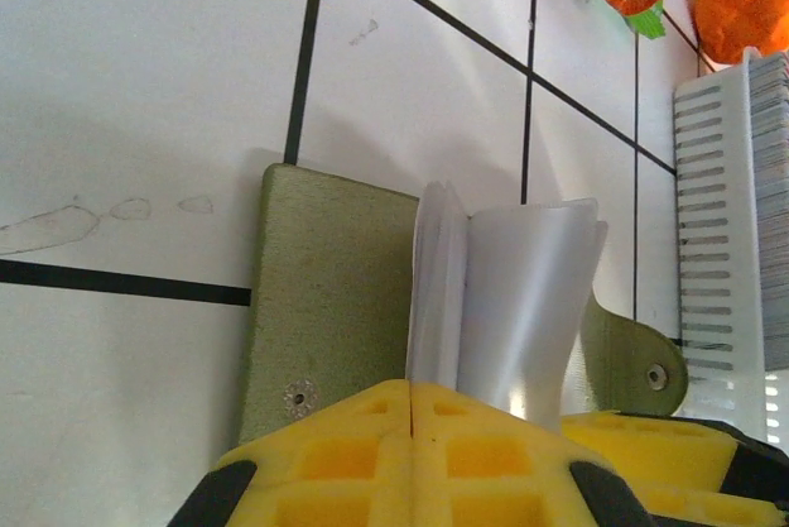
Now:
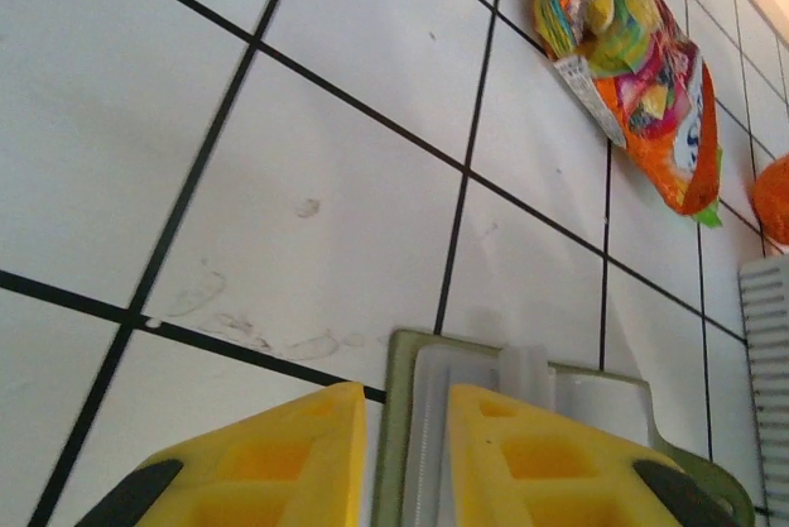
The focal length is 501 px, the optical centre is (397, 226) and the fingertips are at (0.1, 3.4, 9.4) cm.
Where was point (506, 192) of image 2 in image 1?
out of view
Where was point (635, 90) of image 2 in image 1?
out of view
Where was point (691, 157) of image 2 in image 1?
out of view
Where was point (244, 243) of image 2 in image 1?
out of view
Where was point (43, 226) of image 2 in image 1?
out of view
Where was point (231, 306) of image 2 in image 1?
out of view
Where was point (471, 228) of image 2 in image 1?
[338, 23]
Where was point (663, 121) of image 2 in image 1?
out of view
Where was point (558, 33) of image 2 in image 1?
out of view
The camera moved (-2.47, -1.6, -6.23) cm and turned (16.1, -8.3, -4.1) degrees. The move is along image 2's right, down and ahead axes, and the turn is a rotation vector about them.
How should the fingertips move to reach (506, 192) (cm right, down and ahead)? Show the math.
In image 1: out of view, so can't triangulate
Depth by eye ~ 22.8 cm
Right of the camera = (x - centre x) * depth / focal length = (506 - 397) * 22.8 / 501 = 5.0 cm
Down from the camera = (y - centre y) * depth / focal length = (192 - 226) * 22.8 / 501 = -1.5 cm
Offset = (right, down, depth) - fingertips = (5.0, -1.5, 22.8) - (0.1, 3.4, 9.4) = (4.9, -4.9, 13.4) cm
Would closing now pinch that exact spot? no
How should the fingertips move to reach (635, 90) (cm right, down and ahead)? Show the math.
In image 1: out of view, so can't triangulate
Depth by eye ~ 24.7 cm
Right of the camera = (x - centre x) * depth / focal length = (635 - 397) * 24.7 / 501 = 11.7 cm
Down from the camera = (y - centre y) * depth / focal length = (90 - 226) * 24.7 / 501 = -6.7 cm
Offset = (right, down, depth) - fingertips = (11.7, -6.7, 24.7) - (0.1, 3.4, 9.4) = (11.6, -10.1, 15.3) cm
Would closing now pinch that exact spot? no
